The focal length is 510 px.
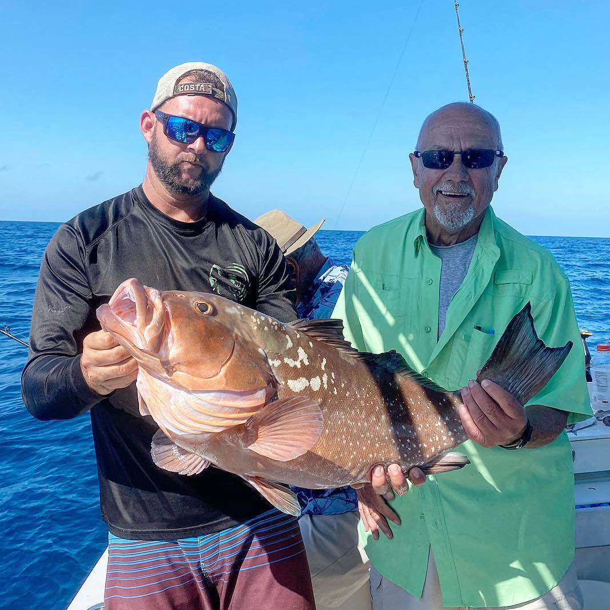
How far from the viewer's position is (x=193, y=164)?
2479 millimetres

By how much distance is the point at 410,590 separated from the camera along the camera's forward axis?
8.71ft

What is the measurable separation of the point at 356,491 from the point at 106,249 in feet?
7.00

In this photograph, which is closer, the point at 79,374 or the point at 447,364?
the point at 79,374

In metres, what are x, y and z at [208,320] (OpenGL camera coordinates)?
(-0.36, -0.06, -1.89)

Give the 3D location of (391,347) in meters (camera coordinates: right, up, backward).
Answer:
(0.48, -0.24, -2.81)

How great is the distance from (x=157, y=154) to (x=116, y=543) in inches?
73.5

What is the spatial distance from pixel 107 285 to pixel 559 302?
222cm

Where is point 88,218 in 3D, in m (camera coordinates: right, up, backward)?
(-1.02, 0.41, -2.39)

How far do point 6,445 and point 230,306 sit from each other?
24.1 ft

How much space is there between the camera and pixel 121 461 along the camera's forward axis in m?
2.40

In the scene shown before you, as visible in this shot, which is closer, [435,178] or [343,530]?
[435,178]

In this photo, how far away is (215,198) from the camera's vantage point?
9.02ft

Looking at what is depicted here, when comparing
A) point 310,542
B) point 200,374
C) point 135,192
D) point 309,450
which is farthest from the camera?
point 310,542

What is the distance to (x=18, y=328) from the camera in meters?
11.6

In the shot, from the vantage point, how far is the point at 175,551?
92.2 inches

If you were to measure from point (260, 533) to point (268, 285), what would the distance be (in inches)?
48.7

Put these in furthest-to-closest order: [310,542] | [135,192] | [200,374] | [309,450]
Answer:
[310,542] > [135,192] > [309,450] > [200,374]

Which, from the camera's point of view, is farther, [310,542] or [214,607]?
[310,542]

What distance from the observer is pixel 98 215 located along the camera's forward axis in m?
2.43

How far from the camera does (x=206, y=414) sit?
6.05 ft

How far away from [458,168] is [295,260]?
1.83 meters

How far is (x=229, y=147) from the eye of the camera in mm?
2632
